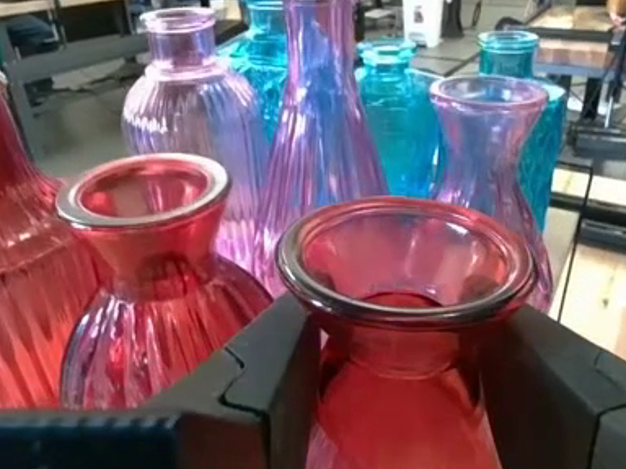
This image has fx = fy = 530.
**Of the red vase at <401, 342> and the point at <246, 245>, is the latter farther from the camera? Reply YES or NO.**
YES

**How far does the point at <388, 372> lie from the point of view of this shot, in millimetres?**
86 mm

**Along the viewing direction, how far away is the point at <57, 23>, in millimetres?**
3106 mm

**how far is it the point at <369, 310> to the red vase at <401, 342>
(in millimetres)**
8 mm

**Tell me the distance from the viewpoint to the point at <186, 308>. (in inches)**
4.6 in

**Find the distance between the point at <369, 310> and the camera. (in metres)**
0.078 m

